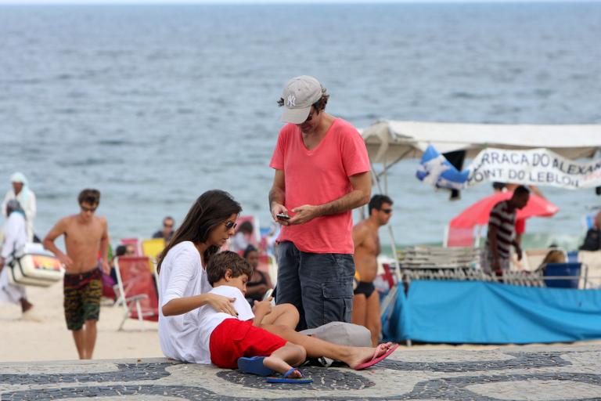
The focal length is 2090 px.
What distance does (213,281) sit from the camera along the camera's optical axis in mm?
10695

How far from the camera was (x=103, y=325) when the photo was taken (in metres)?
23.2

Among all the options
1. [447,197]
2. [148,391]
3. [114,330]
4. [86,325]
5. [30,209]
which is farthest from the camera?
[447,197]

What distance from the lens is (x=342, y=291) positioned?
35.7ft

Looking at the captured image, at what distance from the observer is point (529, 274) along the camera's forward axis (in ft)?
65.3

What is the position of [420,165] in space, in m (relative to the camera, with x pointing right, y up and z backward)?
(1.06, 0.31, -18.41)

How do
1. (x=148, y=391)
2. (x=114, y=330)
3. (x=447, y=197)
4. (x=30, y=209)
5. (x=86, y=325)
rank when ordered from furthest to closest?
1. (x=447, y=197)
2. (x=30, y=209)
3. (x=114, y=330)
4. (x=86, y=325)
5. (x=148, y=391)

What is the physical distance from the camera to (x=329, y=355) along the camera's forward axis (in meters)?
10.5

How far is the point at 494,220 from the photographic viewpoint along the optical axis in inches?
803

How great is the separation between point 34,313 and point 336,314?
13.6m

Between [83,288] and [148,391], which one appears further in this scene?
[83,288]

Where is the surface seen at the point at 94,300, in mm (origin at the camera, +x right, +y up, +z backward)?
(-1658, -802, -16812)

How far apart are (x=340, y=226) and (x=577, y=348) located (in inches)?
74.9

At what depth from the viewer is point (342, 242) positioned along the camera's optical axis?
1085cm

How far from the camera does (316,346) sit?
34.1 ft

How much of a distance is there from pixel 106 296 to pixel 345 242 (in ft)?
50.6

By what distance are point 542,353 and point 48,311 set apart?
13.8m

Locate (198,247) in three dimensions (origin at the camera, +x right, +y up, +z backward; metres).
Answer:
(-0.53, -0.25, -10.85)

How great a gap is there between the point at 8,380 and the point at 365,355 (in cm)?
178

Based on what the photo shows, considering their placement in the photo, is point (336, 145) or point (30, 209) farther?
point (30, 209)

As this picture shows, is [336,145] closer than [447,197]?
Yes

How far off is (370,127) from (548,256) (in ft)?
11.0

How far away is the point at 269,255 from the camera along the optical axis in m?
28.9
